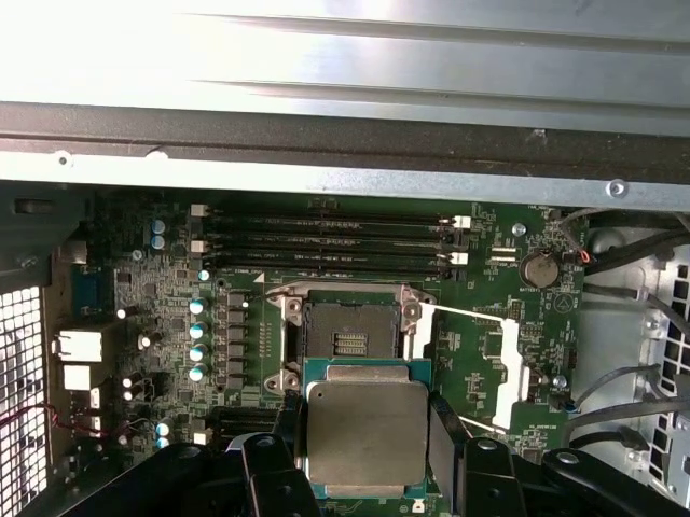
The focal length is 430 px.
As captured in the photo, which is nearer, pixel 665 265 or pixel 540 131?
pixel 540 131

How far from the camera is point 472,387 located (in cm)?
26.9

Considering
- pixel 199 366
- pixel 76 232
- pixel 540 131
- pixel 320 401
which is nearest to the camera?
pixel 540 131

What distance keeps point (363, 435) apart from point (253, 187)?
3.67 inches

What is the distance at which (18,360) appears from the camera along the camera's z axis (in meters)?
0.208

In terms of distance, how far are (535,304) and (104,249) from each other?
0.871ft

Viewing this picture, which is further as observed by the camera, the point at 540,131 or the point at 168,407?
the point at 168,407

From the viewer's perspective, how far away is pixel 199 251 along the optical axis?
237 mm

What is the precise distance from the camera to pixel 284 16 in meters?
0.259

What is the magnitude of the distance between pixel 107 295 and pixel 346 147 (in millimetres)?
216

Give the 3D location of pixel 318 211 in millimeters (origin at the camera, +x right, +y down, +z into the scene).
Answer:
(-14, -33, 253)

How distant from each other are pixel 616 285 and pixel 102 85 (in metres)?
0.356

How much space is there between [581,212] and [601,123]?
84 mm

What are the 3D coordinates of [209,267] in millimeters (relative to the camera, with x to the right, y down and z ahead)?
(-77, 1, 248)

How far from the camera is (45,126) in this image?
0.336 feet

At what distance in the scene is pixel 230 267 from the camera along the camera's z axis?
256mm

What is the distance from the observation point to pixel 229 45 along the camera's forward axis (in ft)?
0.857

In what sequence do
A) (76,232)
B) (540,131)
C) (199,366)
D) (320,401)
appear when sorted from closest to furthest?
1. (540,131)
2. (320,401)
3. (76,232)
4. (199,366)

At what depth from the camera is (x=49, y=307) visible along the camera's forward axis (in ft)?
0.742

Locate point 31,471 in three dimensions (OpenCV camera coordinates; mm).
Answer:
(-161, 106, 218)

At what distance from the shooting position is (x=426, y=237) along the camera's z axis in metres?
0.255

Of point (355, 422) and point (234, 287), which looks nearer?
point (355, 422)

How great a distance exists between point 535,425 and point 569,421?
2.4cm
